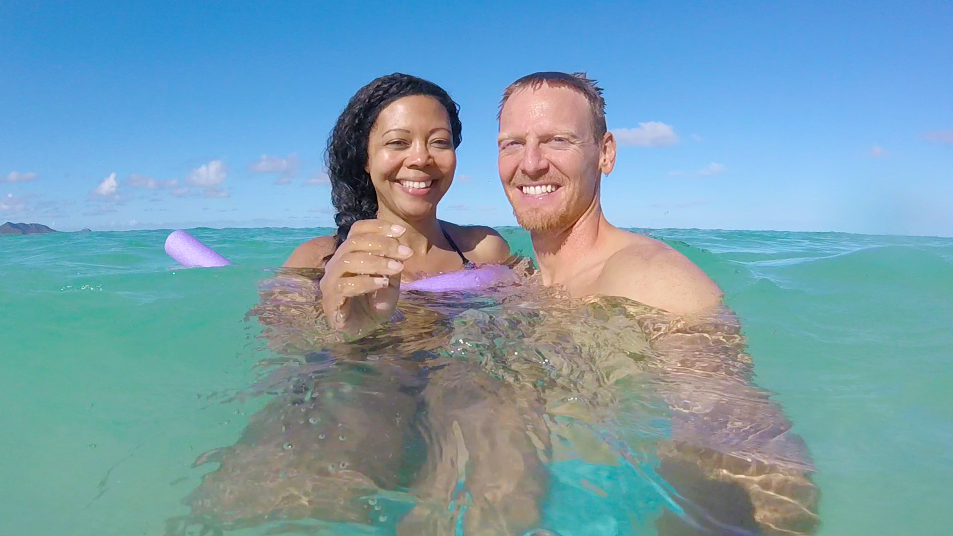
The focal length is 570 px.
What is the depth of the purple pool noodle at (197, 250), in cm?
104.8
